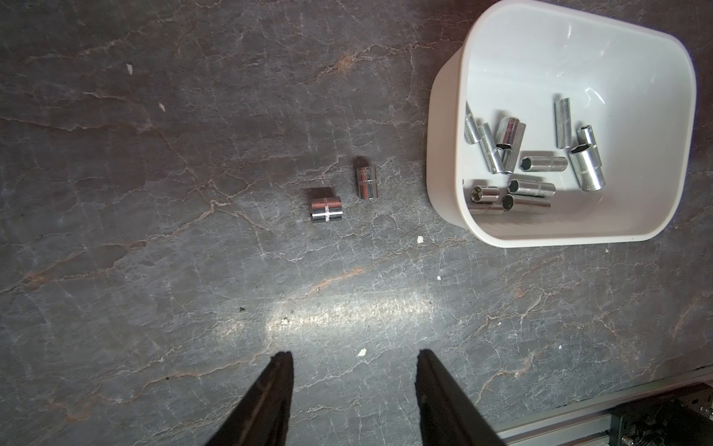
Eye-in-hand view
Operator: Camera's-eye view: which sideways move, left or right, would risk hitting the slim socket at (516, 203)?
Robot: right
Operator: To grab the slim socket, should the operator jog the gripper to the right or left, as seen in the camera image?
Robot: right
